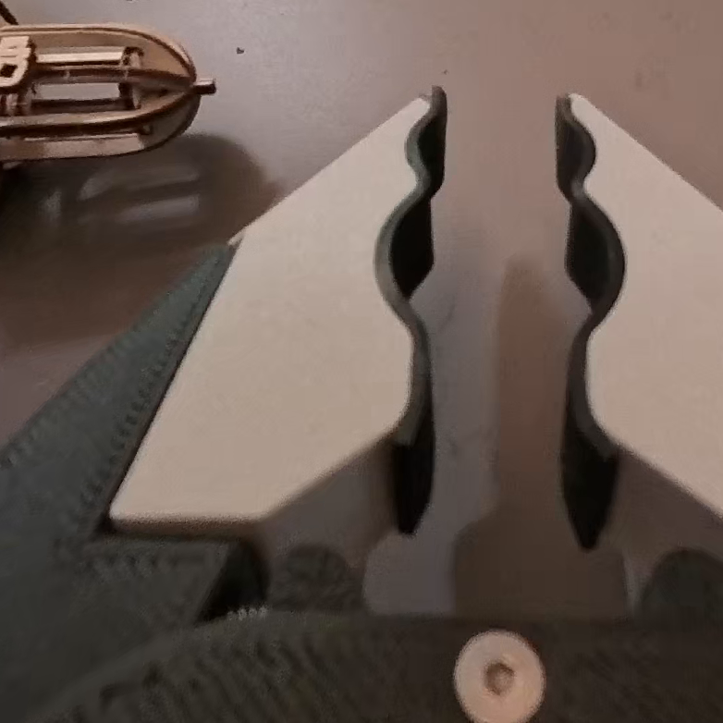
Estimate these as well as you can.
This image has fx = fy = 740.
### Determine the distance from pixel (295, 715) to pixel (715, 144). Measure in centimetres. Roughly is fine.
15 cm

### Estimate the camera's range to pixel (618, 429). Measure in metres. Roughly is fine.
0.07 m

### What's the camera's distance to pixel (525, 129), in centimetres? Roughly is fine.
17 cm

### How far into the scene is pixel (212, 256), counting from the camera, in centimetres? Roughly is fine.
10 cm

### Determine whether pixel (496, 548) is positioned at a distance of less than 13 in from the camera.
yes

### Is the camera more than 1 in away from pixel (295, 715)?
yes

